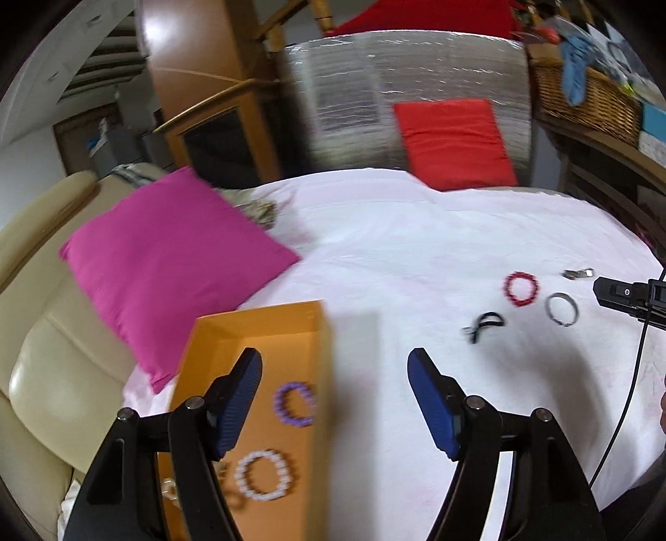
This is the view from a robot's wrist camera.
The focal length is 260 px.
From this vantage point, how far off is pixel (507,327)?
11.1 in
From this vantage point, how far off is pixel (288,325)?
13.4 in
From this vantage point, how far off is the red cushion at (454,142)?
27.4 in
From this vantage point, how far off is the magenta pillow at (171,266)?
13.9 in
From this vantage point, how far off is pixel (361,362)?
11.9 in
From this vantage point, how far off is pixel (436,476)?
7.1 in
